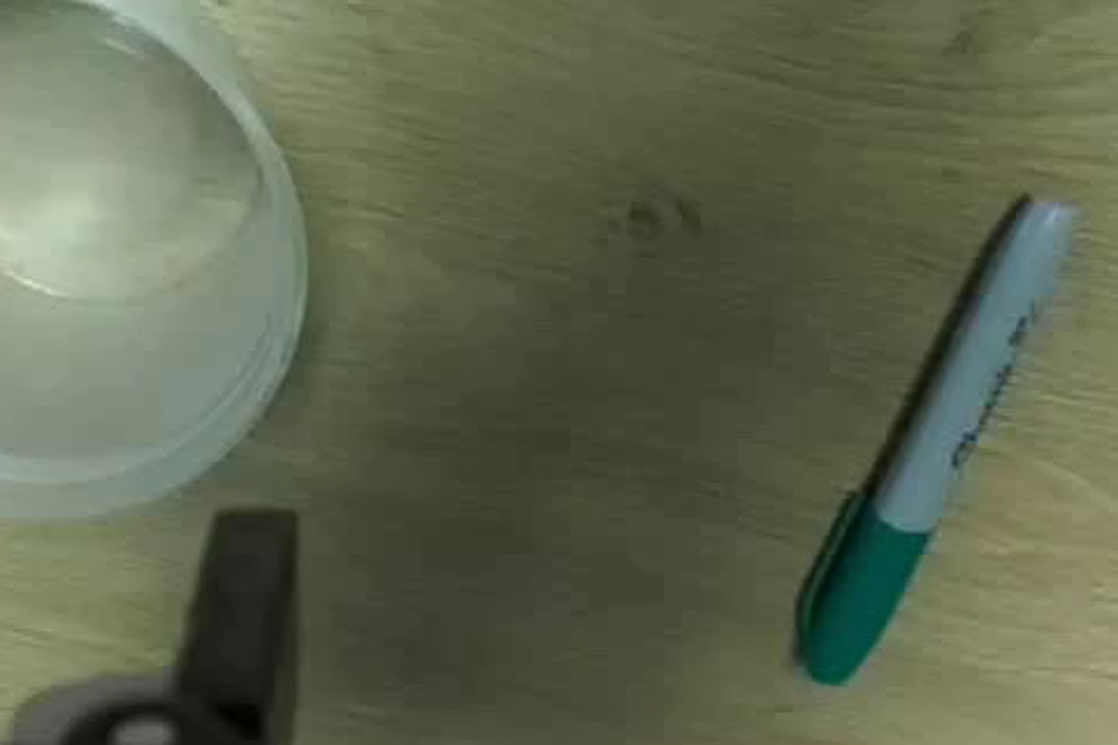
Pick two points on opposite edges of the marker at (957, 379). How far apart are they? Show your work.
Physical span ≈ 13.6 cm
Edges: (810, 674), (1046, 201)
Span in pixels = √((1046 - 810)² + (674 - 201)²) = 529 px
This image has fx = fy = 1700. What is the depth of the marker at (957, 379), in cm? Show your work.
Depth = focal length · physical span / span in pixels = 1700 · 13.6 / 529 = 43.7 cm
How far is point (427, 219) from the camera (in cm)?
41.3
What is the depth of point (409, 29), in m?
0.39
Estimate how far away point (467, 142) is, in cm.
40.4
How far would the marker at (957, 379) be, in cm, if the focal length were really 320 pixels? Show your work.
Depth = focal length · physical span / span in pixels = 320 · 13.6 / 529 = 8.2 cm
